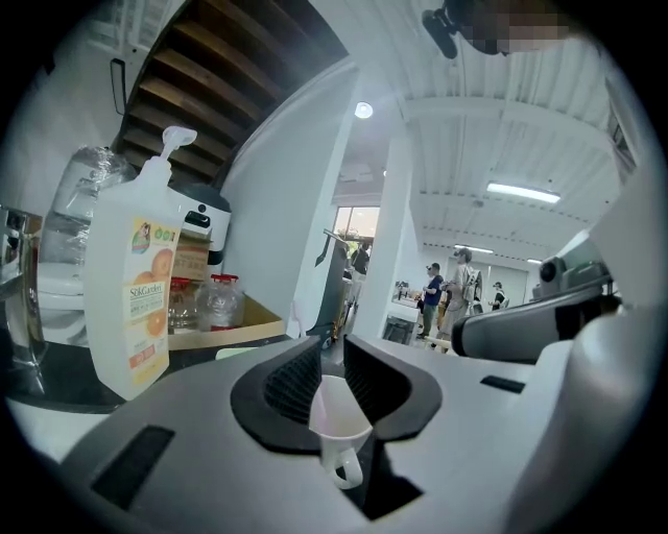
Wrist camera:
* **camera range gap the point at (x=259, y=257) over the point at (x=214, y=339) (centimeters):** 45.7
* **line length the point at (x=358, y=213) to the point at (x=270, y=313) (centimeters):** 374.2
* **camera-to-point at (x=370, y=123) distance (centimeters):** 170.8
